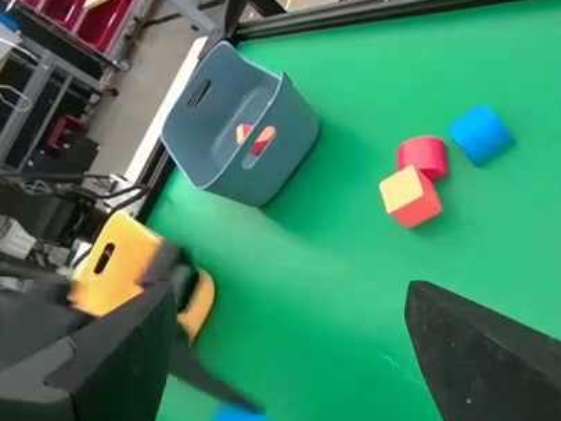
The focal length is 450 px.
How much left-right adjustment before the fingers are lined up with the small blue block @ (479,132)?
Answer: 15.3 cm right
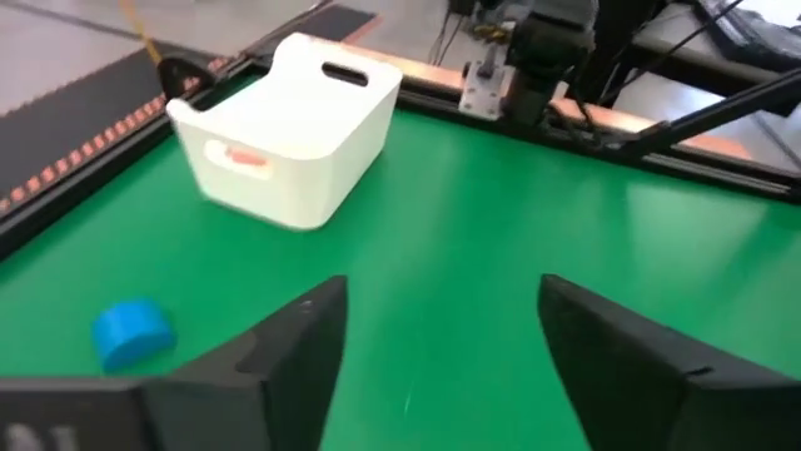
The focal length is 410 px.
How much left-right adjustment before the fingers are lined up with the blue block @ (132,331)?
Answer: 16.9 cm left
